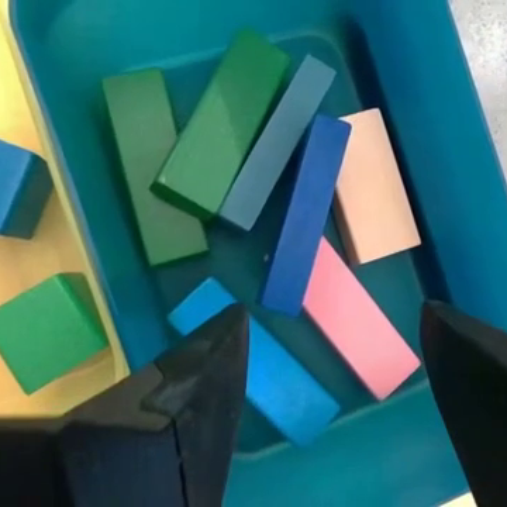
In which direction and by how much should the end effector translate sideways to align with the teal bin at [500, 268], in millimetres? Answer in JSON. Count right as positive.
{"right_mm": 64}

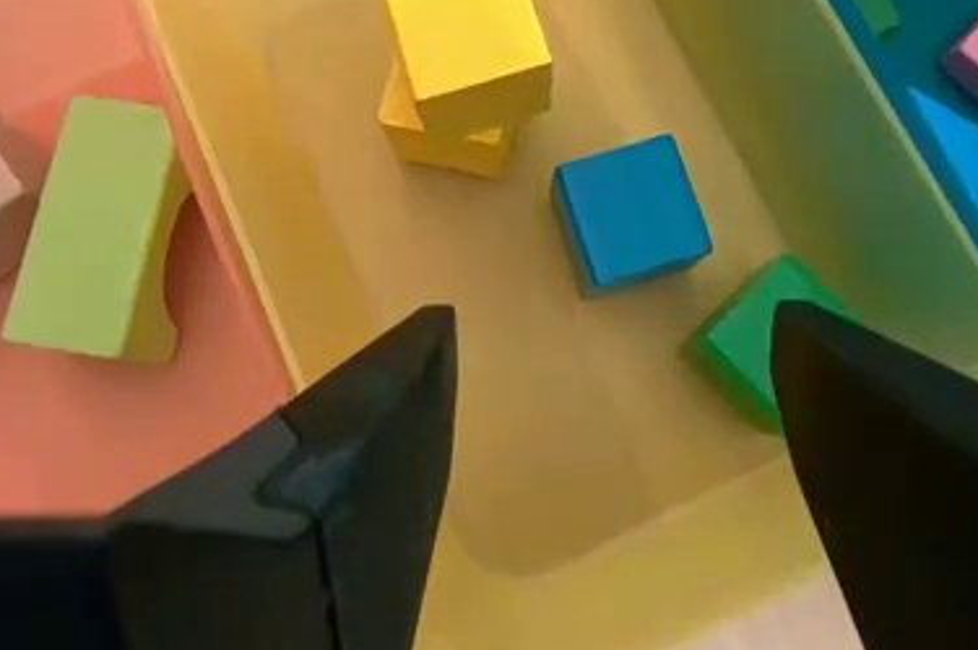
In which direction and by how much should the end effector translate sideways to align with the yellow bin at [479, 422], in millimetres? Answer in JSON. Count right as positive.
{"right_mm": -23}

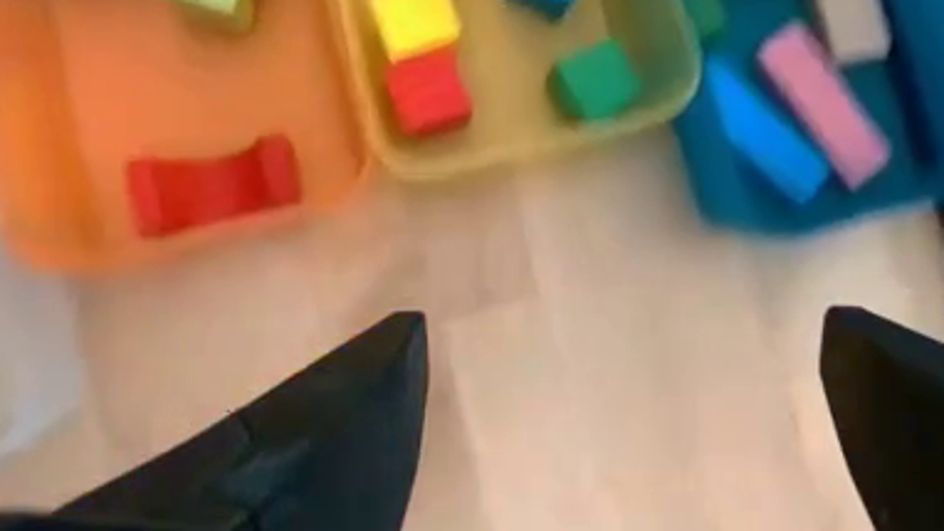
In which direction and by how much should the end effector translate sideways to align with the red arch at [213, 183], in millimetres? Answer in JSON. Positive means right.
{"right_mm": -146}

